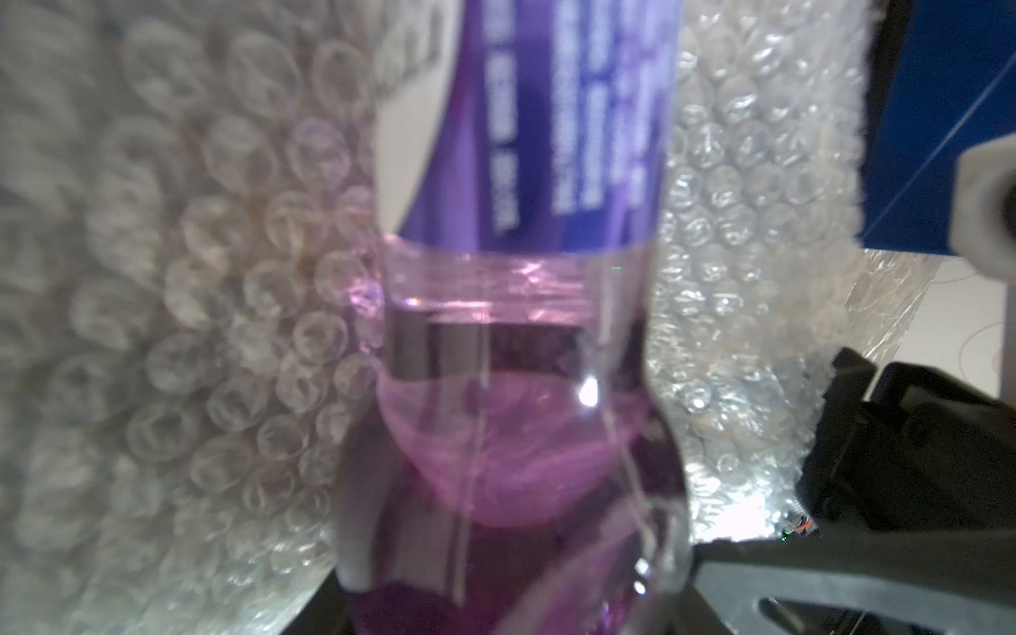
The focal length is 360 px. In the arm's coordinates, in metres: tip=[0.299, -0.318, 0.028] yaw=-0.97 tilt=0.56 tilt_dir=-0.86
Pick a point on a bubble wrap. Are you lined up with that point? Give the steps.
Bubble wrap: at (760, 254)
Going straight down, the gripper lands at: (474, 474)
Offset right in the image ≈ 0.093 m
Offset up in the image ≈ 0.056 m
Image right, in the arm's axes = (cos(yaw), sin(yaw)) = (cos(-0.97), sin(-0.97)) = (0.565, -0.825)
Image up, in the arm's axes = (-sin(yaw), cos(yaw)) = (0.825, 0.565)
Move = offset right · image right + offset up · image up = 0.093 · (0.565, -0.825) + 0.056 · (0.825, 0.565) = (0.099, -0.045) m
Target = tip + move = (0.299, -0.318) + (0.099, -0.045) = (0.398, -0.363) m
Length of the move = √(0.099² + (-0.045)²) = 0.109 m
Lined up (within 0.02 m)? 0.109 ≥ 0.02, so no
